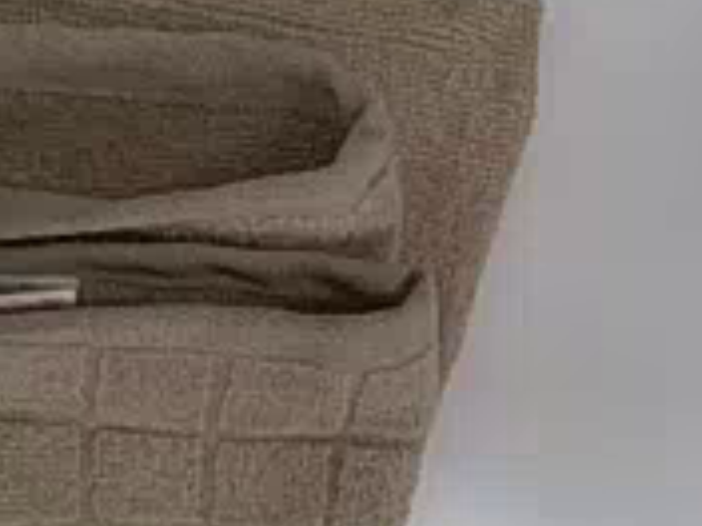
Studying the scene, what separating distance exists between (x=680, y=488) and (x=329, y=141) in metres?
0.19

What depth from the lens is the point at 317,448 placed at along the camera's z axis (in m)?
0.24

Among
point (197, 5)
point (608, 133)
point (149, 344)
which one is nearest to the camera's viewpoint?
point (197, 5)

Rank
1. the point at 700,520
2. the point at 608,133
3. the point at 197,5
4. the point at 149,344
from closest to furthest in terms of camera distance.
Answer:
the point at 197,5, the point at 149,344, the point at 608,133, the point at 700,520

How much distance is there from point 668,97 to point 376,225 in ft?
0.32

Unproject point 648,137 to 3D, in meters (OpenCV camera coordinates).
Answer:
(0.086, -0.037, 0.265)

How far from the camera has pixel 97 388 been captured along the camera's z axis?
22.8cm

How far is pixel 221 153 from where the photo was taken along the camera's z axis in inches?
8.98

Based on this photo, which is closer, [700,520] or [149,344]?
[149,344]

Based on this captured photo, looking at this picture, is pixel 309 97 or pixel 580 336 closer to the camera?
pixel 309 97

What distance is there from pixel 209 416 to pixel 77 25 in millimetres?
109

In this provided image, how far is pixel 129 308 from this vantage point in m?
0.22

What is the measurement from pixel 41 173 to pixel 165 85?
0.132 ft

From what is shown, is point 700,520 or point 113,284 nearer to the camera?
point 113,284

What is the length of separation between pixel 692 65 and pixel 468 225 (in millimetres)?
84

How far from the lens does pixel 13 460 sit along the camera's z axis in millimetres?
228

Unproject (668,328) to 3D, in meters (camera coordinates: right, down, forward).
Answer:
(0.100, 0.021, 0.293)

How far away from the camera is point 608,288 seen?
28.0 cm

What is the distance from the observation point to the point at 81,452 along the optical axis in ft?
0.77

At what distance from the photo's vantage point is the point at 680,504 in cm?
32.2

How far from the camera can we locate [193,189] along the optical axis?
0.23 meters

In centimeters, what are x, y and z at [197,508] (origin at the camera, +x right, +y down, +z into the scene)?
(-4.4, 6.9, 24.2)

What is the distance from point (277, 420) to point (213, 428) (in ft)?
0.06
